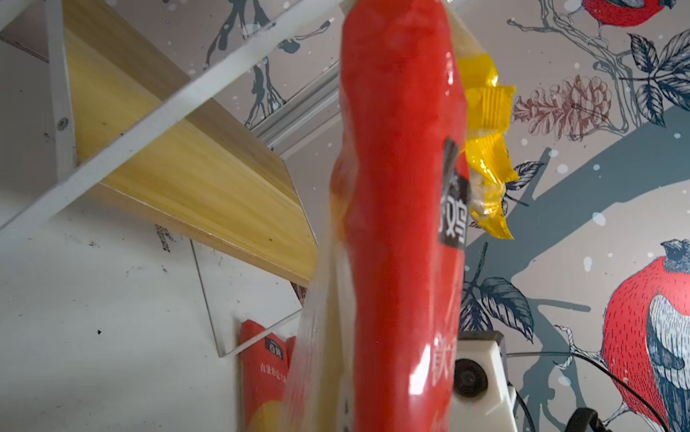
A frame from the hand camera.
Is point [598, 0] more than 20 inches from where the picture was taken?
Yes.
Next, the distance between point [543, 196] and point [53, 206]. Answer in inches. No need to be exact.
About 28 inches apart.
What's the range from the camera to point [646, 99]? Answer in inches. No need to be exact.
Maybe 26 inches.
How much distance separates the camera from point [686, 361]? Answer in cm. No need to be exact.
Approximately 59 centimetres.
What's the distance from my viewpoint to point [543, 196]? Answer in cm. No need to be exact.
70 centimetres or so.
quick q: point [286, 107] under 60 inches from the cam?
Yes.
